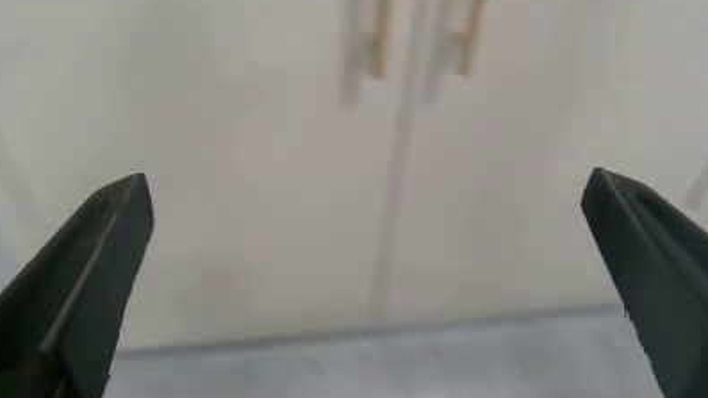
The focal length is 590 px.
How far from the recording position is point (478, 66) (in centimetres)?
51.3

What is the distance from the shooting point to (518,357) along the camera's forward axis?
0.98 metres

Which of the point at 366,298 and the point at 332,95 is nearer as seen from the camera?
the point at 332,95

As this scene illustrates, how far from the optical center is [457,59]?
1.652 feet

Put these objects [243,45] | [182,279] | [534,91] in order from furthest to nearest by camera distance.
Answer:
[182,279]
[534,91]
[243,45]

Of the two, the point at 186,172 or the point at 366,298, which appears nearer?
the point at 186,172

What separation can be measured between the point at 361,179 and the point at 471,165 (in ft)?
0.38

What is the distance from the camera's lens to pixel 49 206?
0.53 metres

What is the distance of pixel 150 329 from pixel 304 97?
423mm

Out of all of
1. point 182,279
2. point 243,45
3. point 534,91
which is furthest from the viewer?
point 182,279

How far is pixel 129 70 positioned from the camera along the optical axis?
45.1cm

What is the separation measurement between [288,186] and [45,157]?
0.723 ft

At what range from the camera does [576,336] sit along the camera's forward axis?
40.10 inches

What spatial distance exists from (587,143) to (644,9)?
148mm

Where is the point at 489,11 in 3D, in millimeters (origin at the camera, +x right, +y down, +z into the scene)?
(108, -150, 476)

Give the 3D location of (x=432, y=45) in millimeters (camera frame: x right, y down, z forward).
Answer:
(64, -127, 487)

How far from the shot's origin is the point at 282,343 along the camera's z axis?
3.119 ft

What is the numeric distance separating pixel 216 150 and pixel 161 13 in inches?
5.39

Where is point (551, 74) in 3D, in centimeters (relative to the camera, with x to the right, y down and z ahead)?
(17.7, -11.2, 53.3)

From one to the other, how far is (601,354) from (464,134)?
2.047ft

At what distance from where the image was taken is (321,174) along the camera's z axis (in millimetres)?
569

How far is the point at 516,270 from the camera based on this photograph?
2.505 feet
